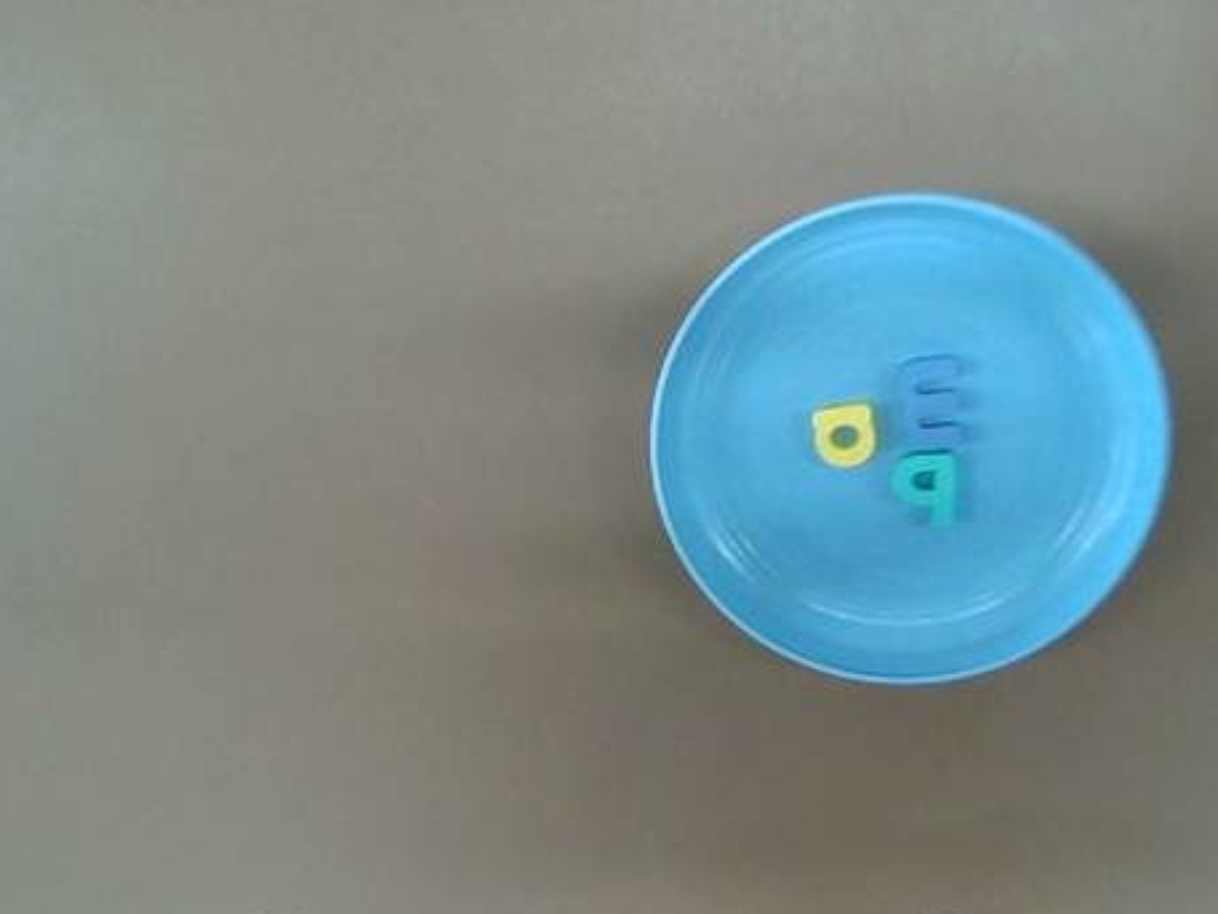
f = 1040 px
Is the blue plate at (915, 417) small enough across to fit a 49cm opening? (yes/no)

Yes.

I'd like the distance from the camera to the blue plate at (915, 417). Use centimetres. Roughly is fine. Reply in plain English.

Approximately 41cm.

